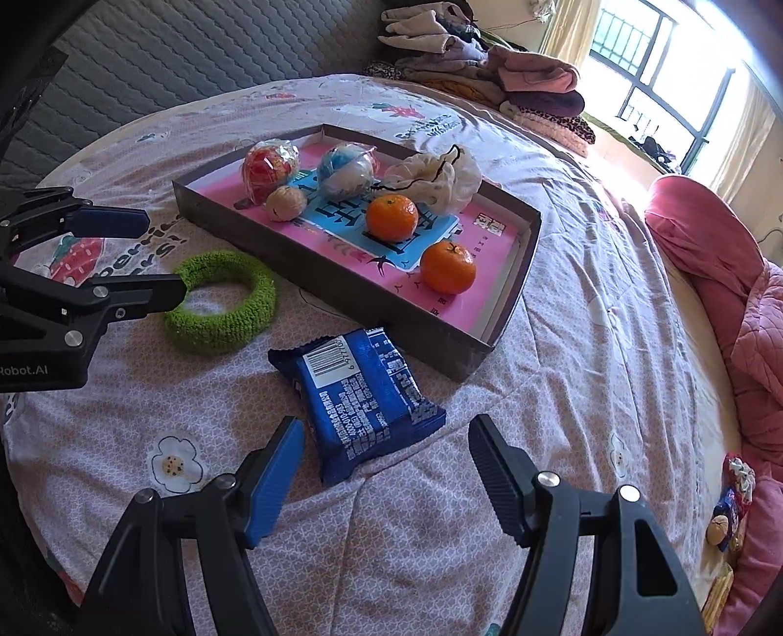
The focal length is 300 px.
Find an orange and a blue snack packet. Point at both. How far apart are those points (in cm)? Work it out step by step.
Orange: at (392, 215), depth ≈ 20.5 cm
Blue snack packet: at (357, 389), depth ≈ 13.1 cm
Offset in the image plane ≈ 11.4 cm
Depth offset = 20.5 - 13.1 = 7.4 cm
Total distance = √(offset in the image plane² + depth offset²) = √(11.4² + 7.4²) = 13.6 cm
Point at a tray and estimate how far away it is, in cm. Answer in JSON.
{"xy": [466, 319], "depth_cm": 19.3}
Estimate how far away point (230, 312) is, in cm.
13.7
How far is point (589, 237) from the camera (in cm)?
33.3
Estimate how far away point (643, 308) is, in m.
0.276
